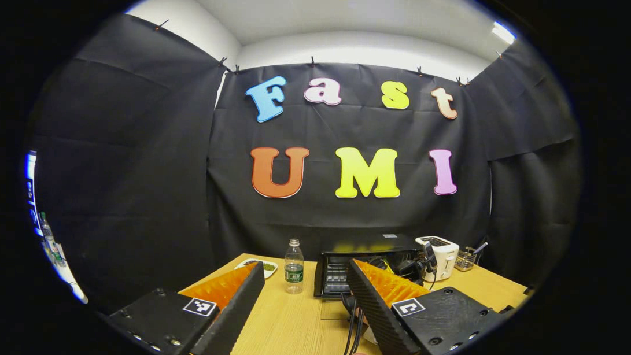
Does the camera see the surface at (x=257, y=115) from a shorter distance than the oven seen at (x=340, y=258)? No
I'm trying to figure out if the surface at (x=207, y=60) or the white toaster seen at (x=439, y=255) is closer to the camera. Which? The white toaster seen at (x=439, y=255)
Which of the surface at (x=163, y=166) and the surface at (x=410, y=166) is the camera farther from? The surface at (x=410, y=166)
